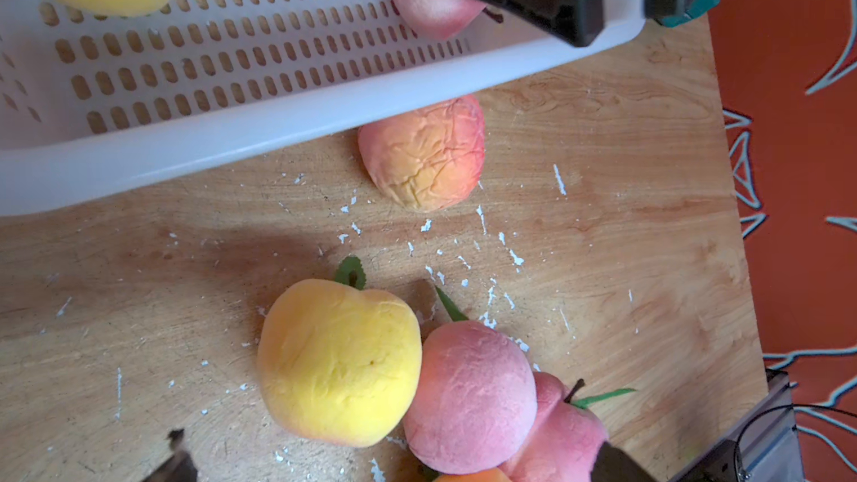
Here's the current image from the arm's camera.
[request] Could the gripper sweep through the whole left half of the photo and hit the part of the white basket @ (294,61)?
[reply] Yes
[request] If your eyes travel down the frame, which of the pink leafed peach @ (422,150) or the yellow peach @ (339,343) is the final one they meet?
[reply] The yellow peach
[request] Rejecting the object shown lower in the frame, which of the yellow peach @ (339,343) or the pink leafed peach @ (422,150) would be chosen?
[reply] The pink leafed peach
